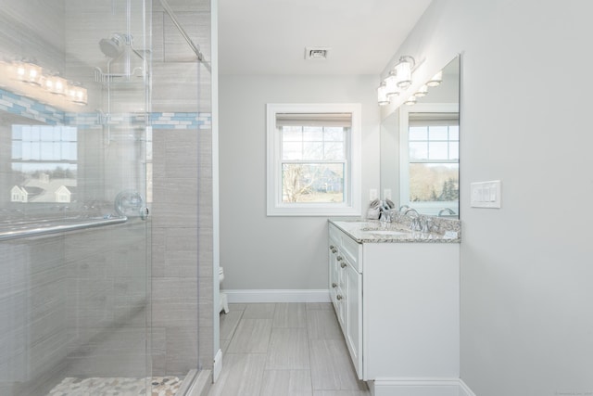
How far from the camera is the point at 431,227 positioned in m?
2.10

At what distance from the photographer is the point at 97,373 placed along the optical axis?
3.66 ft

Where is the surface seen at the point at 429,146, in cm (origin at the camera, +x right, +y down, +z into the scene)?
(91, -35, 216)

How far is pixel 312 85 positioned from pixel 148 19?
227cm

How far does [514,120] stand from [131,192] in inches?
63.7

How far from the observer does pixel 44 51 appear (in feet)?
3.49

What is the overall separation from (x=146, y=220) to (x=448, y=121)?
1768mm

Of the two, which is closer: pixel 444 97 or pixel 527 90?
pixel 527 90

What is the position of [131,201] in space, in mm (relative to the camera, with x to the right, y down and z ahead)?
(-676, 15, 1298)

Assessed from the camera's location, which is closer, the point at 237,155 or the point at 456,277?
the point at 456,277

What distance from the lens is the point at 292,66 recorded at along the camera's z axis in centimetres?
321

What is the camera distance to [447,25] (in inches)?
77.8

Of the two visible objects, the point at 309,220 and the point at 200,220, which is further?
the point at 309,220

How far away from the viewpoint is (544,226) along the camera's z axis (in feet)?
3.84

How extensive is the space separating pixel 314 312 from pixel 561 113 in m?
2.53

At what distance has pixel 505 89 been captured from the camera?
4.58 ft

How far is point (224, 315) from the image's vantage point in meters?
3.02

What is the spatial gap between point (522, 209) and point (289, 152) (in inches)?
98.4

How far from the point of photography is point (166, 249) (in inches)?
75.9

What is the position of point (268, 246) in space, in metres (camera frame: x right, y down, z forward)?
(-0.30, 0.52, 3.41)

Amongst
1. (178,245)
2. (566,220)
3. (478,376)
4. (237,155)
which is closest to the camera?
(566,220)

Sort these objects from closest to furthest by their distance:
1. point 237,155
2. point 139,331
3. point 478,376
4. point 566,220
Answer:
point 566,220 < point 139,331 < point 478,376 < point 237,155

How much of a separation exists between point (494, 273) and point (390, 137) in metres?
1.78
